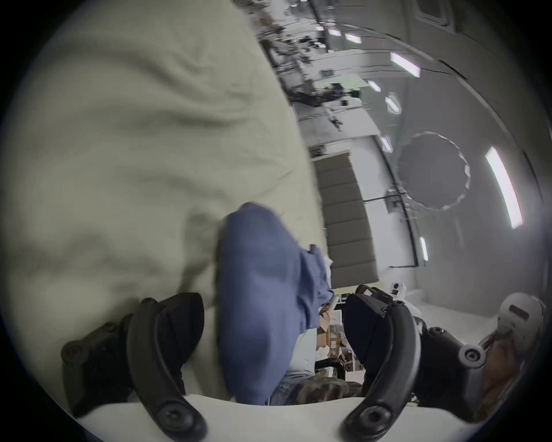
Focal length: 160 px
1. What depth does the camera see the spot at [203, 113] at?
A) 10.8 cm B) 5.4 cm
A) 10.8 cm
2. What is the distance between the camera and the spot at [217, 202]?
A) 5.8 cm B) 2.8 cm C) 12.1 cm D) 1.4 cm
C) 12.1 cm
3. Report the depth value at the spot at [298, 143].
A) 71.6 cm B) 103.7 cm
A) 71.6 cm
4. The spot at [360, 104] and the spot at [337, 90]: which one is nearer to the camera?
A) the spot at [337, 90] B) the spot at [360, 104]
A) the spot at [337, 90]
5. Which object, the spot at [360, 228] or the spot at [149, 196], has more distance to the camera?
A) the spot at [149, 196] B) the spot at [360, 228]
B) the spot at [360, 228]
6. Between the spot at [203, 113] and the spot at [360, 228], what's the distance?
A) 122.3 cm B) 202.7 cm C) 336.0 cm D) 557.1 cm
A) 122.3 cm
7. distance from the spot at [149, 196] to the spot at [360, 104]?
A) 426.6 cm B) 231.8 cm C) 1444.4 cm D) 784.9 cm
A) 426.6 cm
